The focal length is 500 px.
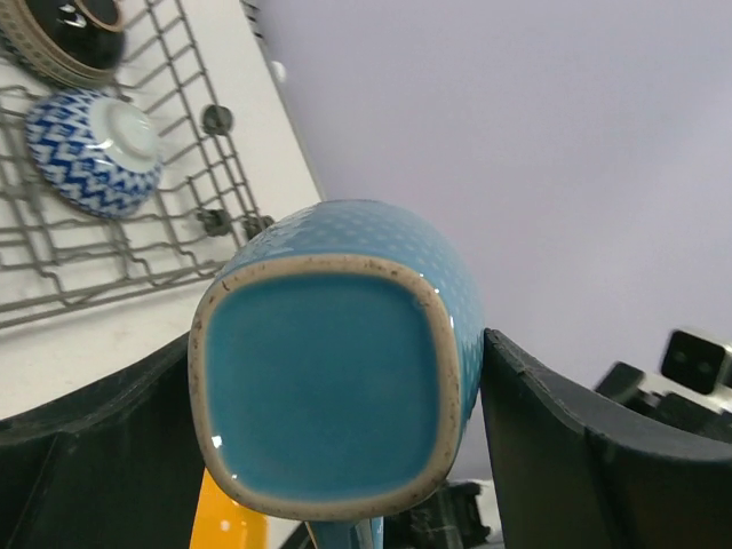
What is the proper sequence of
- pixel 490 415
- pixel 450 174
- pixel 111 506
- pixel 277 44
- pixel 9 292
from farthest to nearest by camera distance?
pixel 277 44 → pixel 450 174 → pixel 9 292 → pixel 490 415 → pixel 111 506

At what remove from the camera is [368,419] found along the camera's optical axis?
3.61 inches

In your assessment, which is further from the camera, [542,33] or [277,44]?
[277,44]

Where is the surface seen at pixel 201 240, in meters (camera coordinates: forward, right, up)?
(0.538, -0.178, 0.036)

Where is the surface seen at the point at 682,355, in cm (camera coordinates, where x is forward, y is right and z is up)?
(37.5, 24.3, -6.2)

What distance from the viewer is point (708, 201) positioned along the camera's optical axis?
66.8cm

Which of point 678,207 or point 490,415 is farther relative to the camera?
point 678,207

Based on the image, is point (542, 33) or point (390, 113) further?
point (390, 113)

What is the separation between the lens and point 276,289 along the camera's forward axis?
91 millimetres

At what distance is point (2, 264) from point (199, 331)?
1.146ft

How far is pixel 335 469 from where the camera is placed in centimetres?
9.2

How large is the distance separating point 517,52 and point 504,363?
72.3 cm

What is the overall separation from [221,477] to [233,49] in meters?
0.749

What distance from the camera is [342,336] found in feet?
0.299

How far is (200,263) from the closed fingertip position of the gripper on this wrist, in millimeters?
410

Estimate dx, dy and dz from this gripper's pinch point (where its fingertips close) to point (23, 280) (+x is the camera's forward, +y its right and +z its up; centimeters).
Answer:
(21.4, -24.9, 1.4)

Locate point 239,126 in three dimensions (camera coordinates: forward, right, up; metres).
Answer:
(0.674, -0.171, 0.201)

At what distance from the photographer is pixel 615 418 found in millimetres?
81

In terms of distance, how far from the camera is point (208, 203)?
1.786 ft

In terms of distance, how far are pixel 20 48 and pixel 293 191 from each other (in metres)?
0.384

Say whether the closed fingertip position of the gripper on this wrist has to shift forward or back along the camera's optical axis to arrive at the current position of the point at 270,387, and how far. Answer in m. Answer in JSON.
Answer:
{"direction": "back", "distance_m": 0.057}

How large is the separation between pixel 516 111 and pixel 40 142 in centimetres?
60.8

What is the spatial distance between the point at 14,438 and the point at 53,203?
0.403m

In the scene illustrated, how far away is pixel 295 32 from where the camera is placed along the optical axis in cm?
84.7

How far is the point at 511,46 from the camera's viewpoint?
722 millimetres

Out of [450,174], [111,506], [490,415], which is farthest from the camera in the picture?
[450,174]

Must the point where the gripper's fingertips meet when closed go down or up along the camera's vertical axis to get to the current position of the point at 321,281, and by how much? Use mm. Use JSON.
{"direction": "up", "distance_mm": 17}
